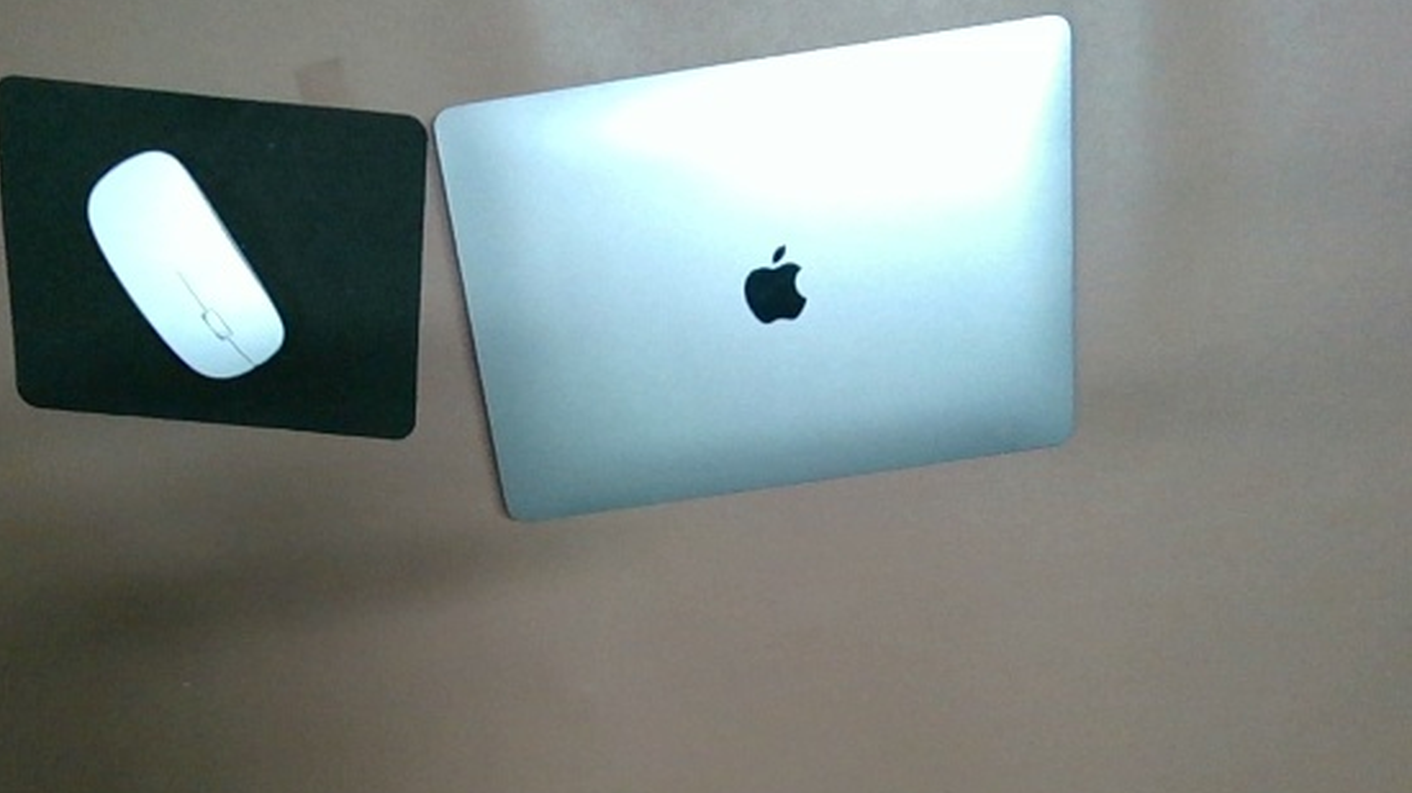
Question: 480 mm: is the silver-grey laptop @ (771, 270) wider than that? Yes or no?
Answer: no

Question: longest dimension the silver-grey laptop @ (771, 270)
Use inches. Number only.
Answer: 12

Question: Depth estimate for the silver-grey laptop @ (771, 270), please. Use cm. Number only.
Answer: 49

